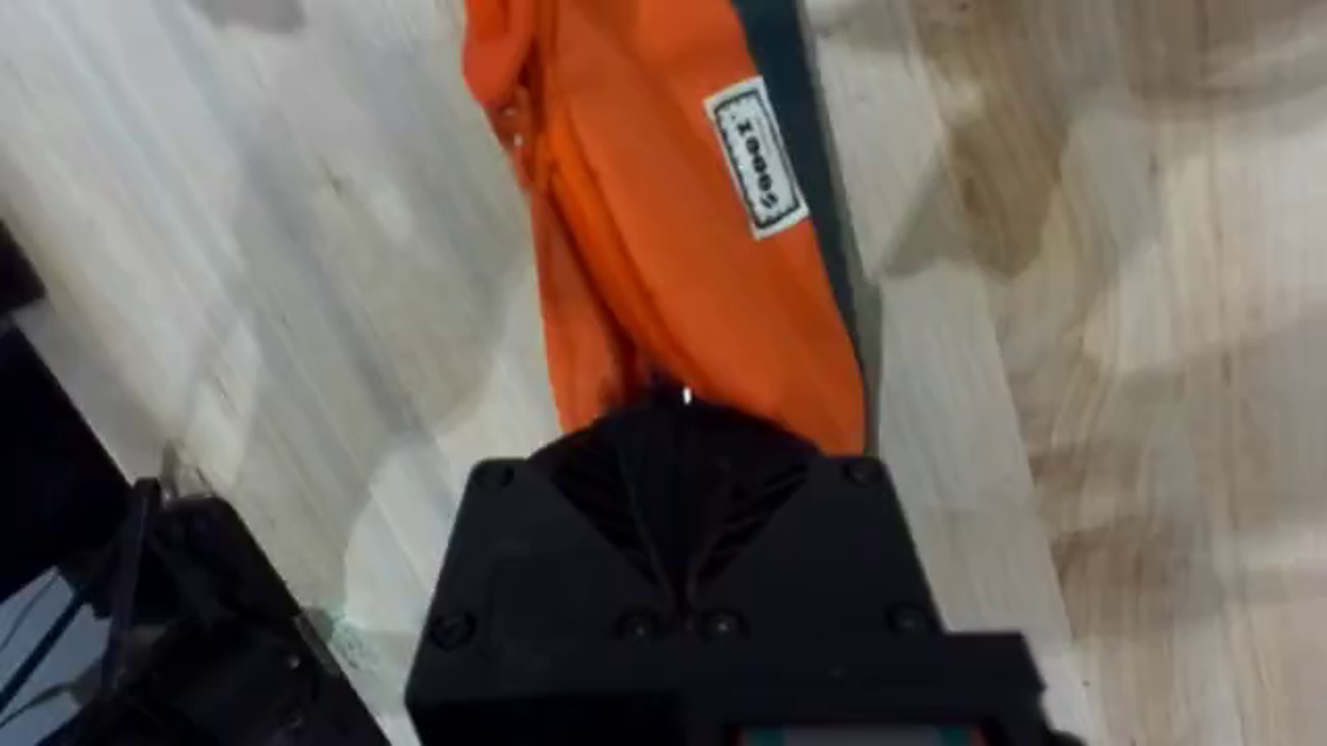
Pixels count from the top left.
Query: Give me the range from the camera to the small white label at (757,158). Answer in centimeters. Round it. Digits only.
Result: 20
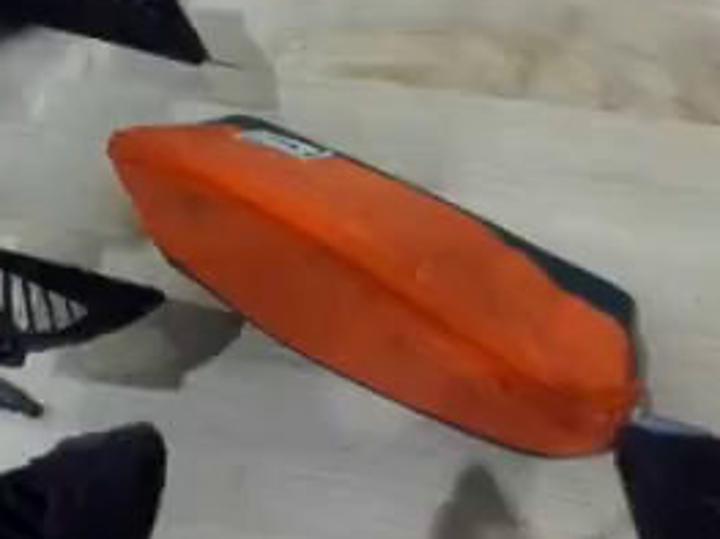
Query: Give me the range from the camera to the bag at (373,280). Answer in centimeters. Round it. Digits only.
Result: 35
